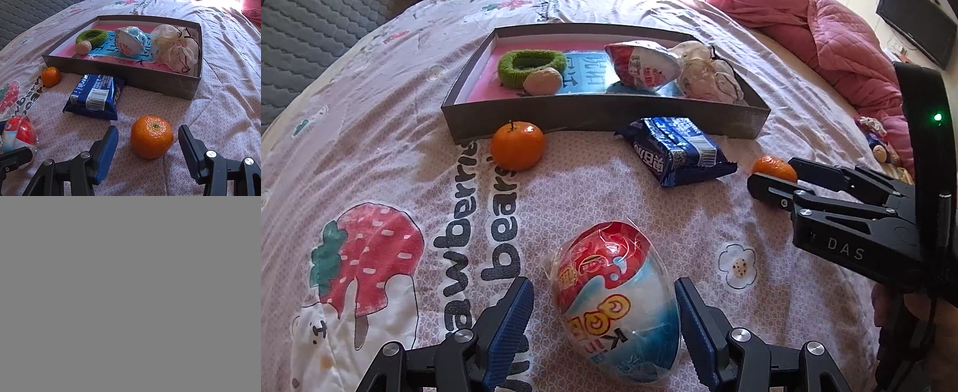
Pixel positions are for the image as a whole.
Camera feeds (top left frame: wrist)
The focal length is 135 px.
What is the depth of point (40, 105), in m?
0.157
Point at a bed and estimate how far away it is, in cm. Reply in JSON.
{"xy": [238, 76], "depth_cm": 20.2}
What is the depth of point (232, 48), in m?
0.262
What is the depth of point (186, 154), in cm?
9.0
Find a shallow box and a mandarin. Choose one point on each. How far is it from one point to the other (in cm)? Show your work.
Shallow box: pixel (129, 76), depth ~ 17.6 cm
Mandarin: pixel (152, 136), depth ~ 11.0 cm
Difference in the image plane ~ 6.6 cm
Depth difference = 17.6 - 11.0 = 6.6 cm
Total distance = sqrt(difference in the image plane**2 + depth difference**2) = sqrt(6.6**2 + 6.6**2) = 9.3 cm
